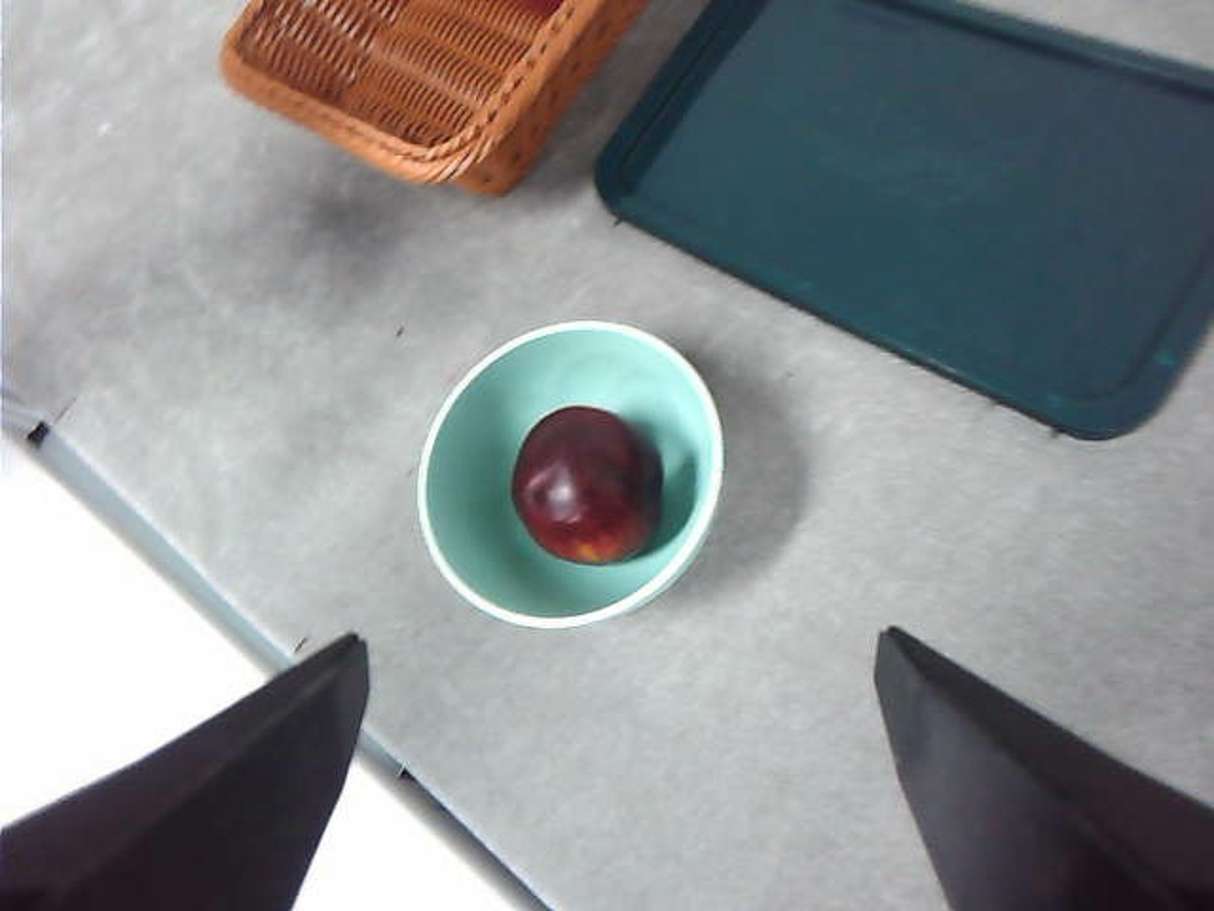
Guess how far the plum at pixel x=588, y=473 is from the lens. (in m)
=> 0.317
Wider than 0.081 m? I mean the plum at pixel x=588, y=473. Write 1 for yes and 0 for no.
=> 0
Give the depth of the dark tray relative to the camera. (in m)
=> 0.361
